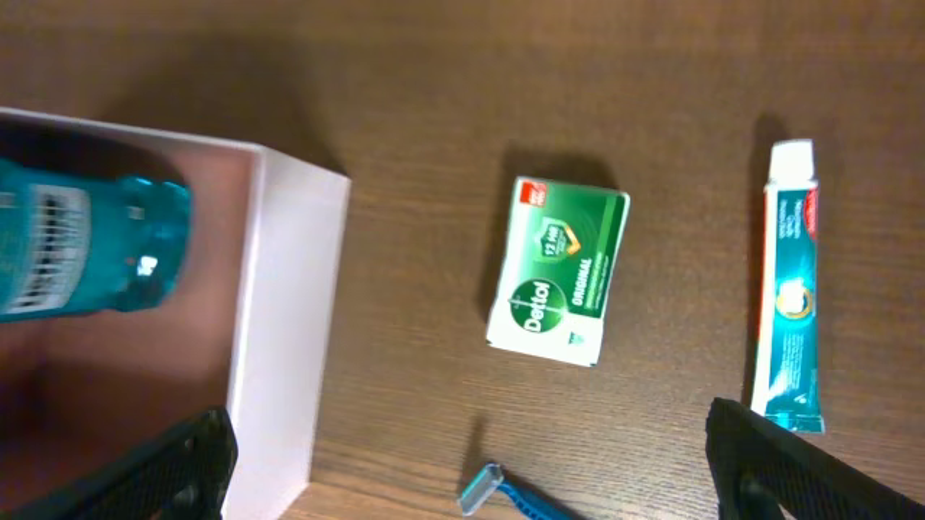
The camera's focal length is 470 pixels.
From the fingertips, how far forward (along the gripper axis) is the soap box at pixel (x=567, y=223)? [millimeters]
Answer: 146 mm
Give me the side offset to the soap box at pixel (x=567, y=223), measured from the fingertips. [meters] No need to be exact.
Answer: Right by 0.05 m
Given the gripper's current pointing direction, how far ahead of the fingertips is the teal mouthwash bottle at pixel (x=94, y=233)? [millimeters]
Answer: 131 mm
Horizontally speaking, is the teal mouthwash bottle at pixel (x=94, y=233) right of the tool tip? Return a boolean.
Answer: False
